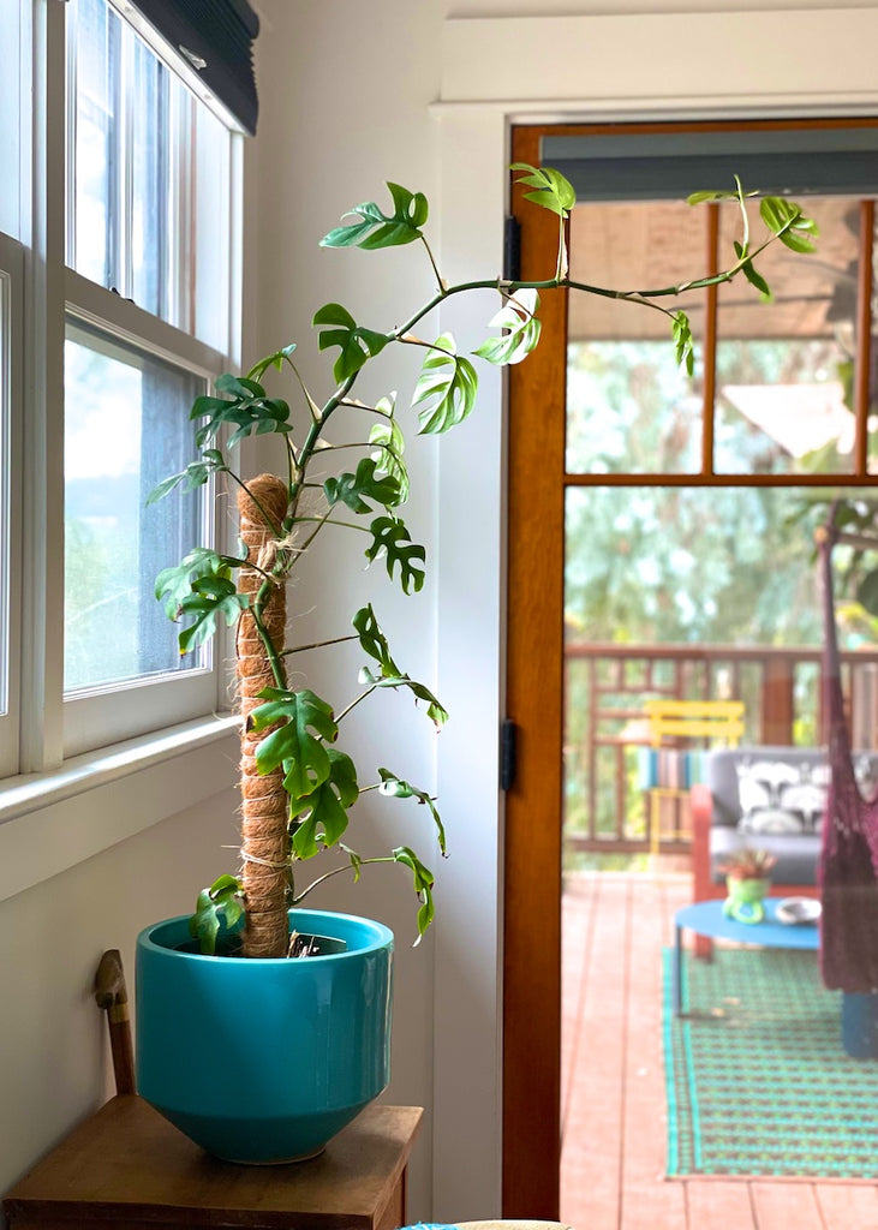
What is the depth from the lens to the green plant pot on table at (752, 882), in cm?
230.5
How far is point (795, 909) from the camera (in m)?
2.279
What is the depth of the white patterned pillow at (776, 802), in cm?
228.9
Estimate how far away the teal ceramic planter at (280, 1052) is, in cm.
133.2
